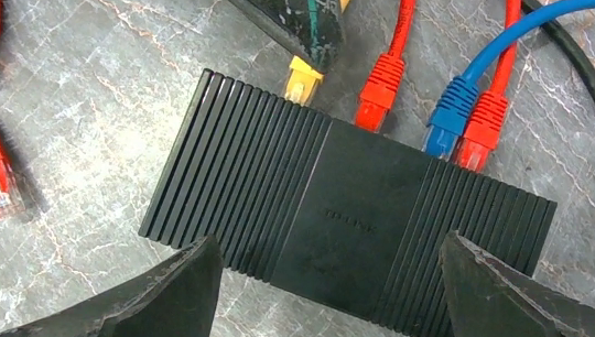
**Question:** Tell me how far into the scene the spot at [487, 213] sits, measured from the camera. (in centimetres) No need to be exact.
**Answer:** The spot at [487, 213] sits about 17 cm away.

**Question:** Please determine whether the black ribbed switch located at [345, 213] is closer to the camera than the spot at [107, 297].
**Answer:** no

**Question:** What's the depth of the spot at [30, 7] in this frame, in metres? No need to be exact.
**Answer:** I'd estimate 0.21 m.

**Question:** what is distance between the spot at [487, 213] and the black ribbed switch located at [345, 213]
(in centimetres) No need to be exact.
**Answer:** roughly 5 cm

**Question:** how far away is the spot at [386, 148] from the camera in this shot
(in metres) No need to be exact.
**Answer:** I'd estimate 0.17 m.

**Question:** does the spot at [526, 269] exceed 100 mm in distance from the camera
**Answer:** yes

